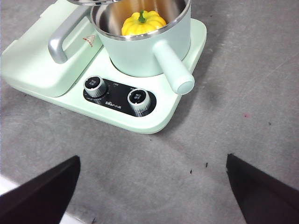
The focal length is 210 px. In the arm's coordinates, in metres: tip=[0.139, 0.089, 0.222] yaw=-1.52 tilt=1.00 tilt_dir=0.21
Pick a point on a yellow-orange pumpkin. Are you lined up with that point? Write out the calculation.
Yellow-orange pumpkin: pixel (140, 22)
Where the gripper would land if it went straight down: (187, 218)
Offset right in the image: about -0.045 m
Offset up in the image: about 0.286 m
Image right, in the arm's axes = (cos(yaw), sin(yaw)) = (cos(-1.52), sin(-1.52)) = (0.051, -0.999)
Image up, in the arm's axes = (-sin(yaw), cos(yaw)) = (0.999, 0.051)
Move = offset right * image right + offset up * image up = -0.045 * (0.051, -0.999) + 0.286 * (0.999, 0.051) = (0.283, 0.060) m
Goal = tip + move = (0.139, 0.089) + (0.283, 0.060) = (0.422, 0.149) m
Length of the move = sqrt(0.283^2 + 0.060^2) = 0.289 m
Lined up (within 0.02 m)? 0.289 >= 0.02, so no
